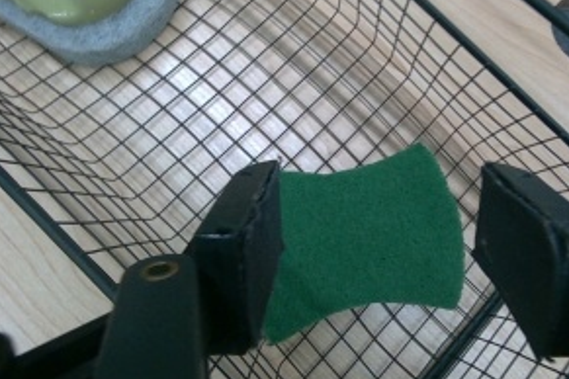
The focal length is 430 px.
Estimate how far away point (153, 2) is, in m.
0.207
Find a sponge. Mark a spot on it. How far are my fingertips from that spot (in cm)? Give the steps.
Where the fingertips would meet: pixel (377, 190), depth: about 11.2 cm
Sponge: pixel (370, 227), depth: about 18.6 cm
Ahead = object depth - fingertip depth = 18.6 - 11.2 = 7.4 cm
Right of the fingertips: about 0.3 cm
Down from the fingertips: about 2.1 cm
Straight-line distance = sqrt(ahead^2 + right^2 + down^2) = sqrt(7.4^2 + 0.3^2 + 2.1^2) = 7.7 cm
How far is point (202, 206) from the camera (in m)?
0.207
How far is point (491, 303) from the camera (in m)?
0.210
